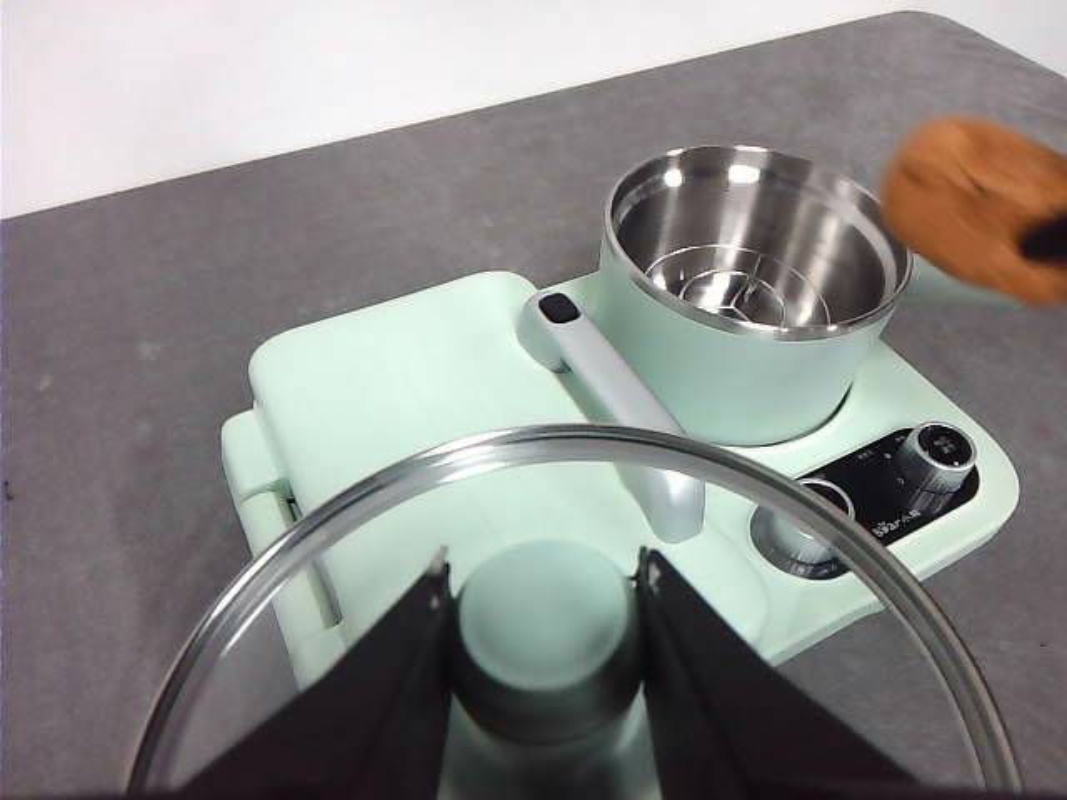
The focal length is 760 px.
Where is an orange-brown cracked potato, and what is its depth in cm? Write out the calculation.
Position in the image: (969, 187)
Endpoints: (962, 278), (1011, 130)
Size in the image = √((1011 - 962)² + (278 - 130)²) = 156 px
Actual size ≈ 6.5 cm
Distance from the camera = focal length · actual size / size in the image = 760 · 6.5 / 156 = 31.7 cm
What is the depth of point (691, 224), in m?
0.452
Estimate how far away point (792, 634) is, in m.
0.337
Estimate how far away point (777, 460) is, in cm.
39.8
